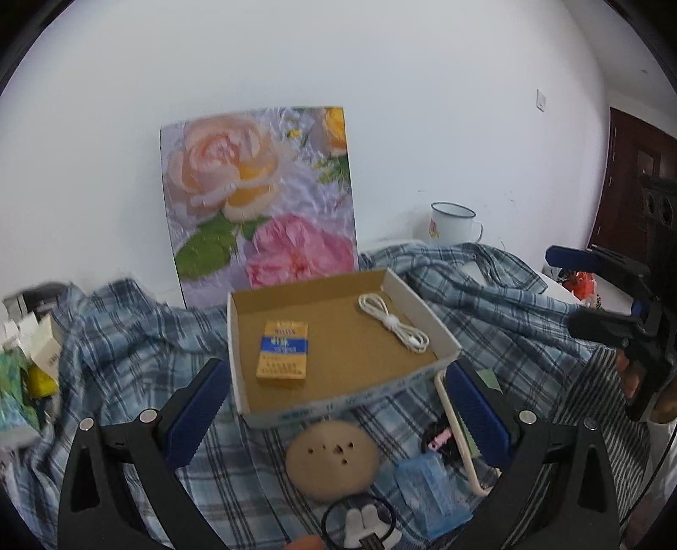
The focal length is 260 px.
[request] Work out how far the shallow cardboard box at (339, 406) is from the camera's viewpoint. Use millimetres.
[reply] 233 millimetres
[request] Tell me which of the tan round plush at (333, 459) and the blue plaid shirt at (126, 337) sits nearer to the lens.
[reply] the tan round plush
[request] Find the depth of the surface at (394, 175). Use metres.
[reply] 0.541 metres
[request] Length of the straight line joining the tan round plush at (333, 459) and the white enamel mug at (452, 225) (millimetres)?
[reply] 494 millimetres
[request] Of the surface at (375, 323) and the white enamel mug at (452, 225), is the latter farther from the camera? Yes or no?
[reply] yes
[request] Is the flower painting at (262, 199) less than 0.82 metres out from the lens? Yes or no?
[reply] yes
